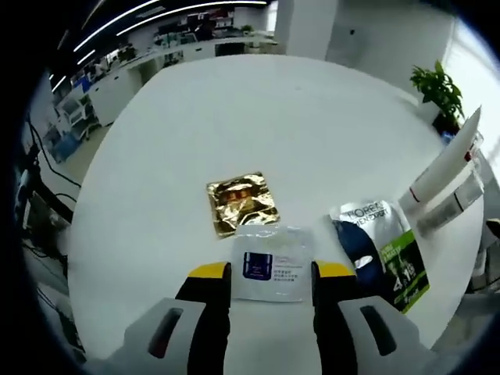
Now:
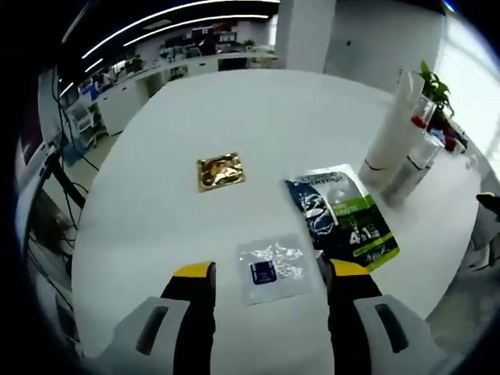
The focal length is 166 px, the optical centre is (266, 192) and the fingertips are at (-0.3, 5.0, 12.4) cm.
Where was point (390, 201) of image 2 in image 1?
[425, 233]
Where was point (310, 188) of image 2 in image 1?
[359, 230]
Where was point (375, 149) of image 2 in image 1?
[426, 182]
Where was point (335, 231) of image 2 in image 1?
[382, 279]
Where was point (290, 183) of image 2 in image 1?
[338, 223]
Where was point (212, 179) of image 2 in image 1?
[233, 217]
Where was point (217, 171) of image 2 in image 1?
[239, 204]
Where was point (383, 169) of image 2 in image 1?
[426, 201]
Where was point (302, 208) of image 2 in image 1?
[352, 257]
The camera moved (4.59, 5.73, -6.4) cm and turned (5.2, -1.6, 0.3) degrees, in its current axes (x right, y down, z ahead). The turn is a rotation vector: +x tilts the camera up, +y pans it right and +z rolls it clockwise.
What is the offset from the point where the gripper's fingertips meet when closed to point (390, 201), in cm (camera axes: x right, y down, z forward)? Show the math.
Match in image 1: (425, 233)
Lens distortion: too large to triangulate
Estimated depth: about 19.9 cm
Right of the camera: about 18.7 cm
Down from the camera: about 1.3 cm
From the fingertips = (right, down, depth) - fingertips = (18.7, 1.3, 19.9) - (-0.3, 5.0, 12.4) = (19.0, -3.7, 7.5) cm
Between the fingers? no
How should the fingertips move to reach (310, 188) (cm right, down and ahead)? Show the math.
Match in image 1: (359, 230)
Lens distortion: too large to triangulate
Estimated depth: about 21.0 cm
Right of the camera = (x - centre x) * depth / focal length = (310 - 266) * 21.0 / 166 = 5.6 cm
Down from the camera = (y - centre y) * depth / focal length = (188 - 192) * 21.0 / 166 = -0.5 cm
From the fingertips = (right, down, depth) - fingertips = (5.6, -0.5, 21.0) - (-0.3, 5.0, 12.4) = (5.9, -5.5, 8.6) cm
Between the fingers? no
